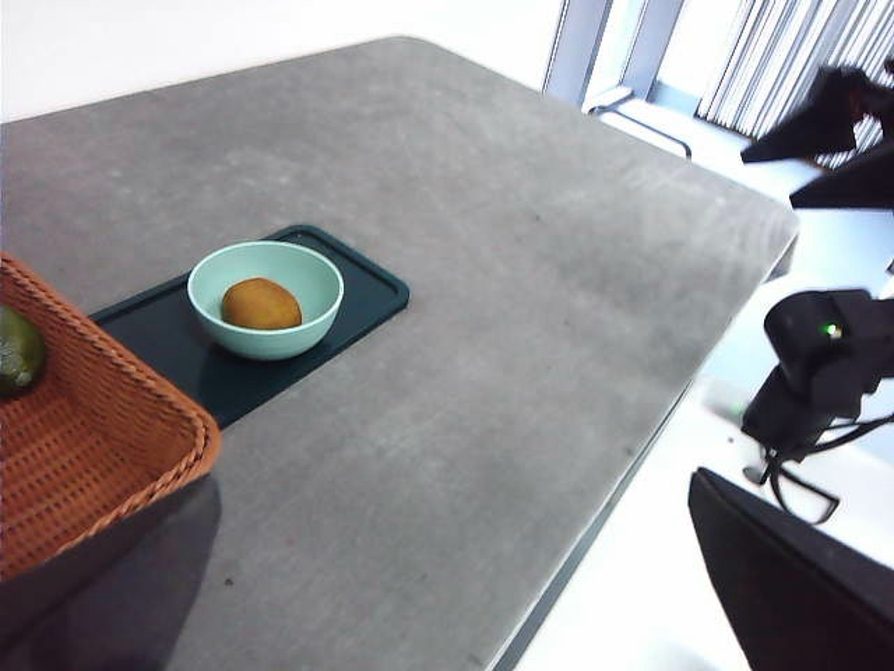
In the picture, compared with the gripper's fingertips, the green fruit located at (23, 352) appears higher.
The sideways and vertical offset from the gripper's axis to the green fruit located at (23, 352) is 295 millimetres to the left and 91 millimetres down.
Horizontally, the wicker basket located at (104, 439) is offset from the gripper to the left.
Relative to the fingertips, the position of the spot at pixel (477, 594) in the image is lower.
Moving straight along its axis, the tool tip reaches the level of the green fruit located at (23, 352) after 295 millimetres.
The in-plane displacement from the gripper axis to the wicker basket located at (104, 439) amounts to 246 millimetres to the left and 151 millimetres down.
